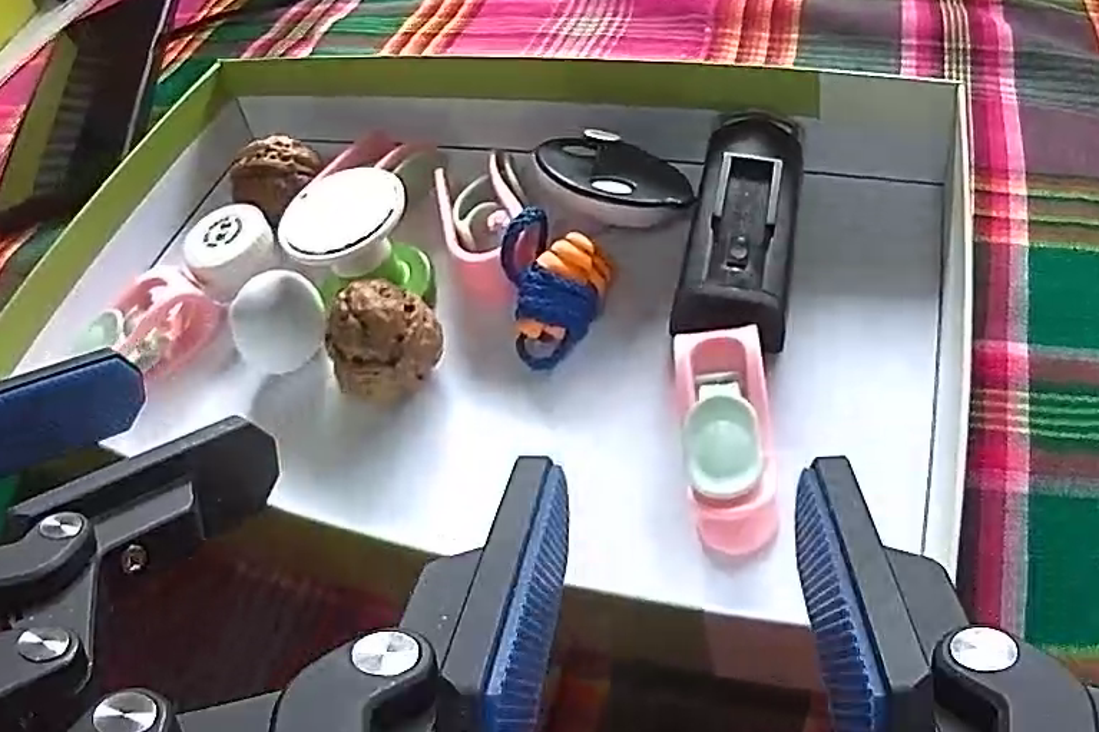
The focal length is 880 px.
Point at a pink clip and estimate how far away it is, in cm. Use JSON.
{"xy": [715, 366], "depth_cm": 18.7}
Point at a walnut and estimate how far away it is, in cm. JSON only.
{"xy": [380, 340], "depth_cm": 18.8}
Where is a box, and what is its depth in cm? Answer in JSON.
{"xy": [380, 489], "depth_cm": 19.0}
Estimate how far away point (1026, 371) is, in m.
0.196
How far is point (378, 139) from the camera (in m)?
0.260
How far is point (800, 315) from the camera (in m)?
0.213
